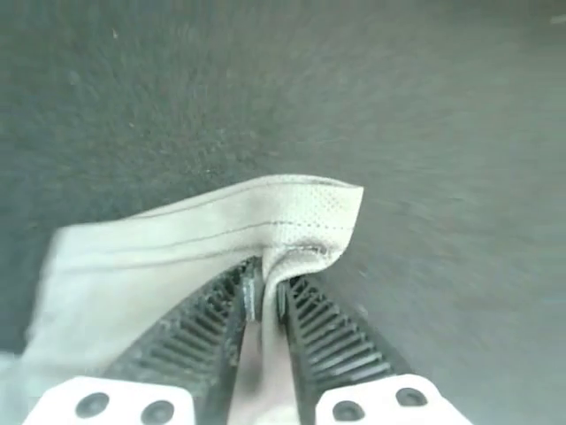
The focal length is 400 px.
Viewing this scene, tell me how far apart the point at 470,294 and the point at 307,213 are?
0.272 feet

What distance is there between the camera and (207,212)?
145 mm

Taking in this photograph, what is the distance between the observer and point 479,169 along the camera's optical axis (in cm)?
16.2

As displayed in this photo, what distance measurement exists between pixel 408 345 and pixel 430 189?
6.5 centimetres

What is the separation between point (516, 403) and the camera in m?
0.173

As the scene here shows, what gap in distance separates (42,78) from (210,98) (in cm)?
6.3

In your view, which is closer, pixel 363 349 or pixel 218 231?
pixel 363 349

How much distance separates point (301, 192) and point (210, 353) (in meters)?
0.063

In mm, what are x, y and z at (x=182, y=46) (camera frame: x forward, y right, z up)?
(152, -36, 61)

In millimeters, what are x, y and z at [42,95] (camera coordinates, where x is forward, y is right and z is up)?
(153, -89, 42)

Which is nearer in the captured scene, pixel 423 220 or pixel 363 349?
pixel 363 349

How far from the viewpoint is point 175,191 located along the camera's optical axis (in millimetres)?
157

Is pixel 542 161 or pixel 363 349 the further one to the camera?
pixel 542 161

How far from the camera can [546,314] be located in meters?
0.169

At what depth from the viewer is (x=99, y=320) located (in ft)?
0.466

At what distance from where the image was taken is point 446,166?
161 mm

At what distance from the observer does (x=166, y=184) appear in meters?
0.157

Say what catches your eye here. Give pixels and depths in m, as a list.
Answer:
- grey shirt (177,238): 0.144 m
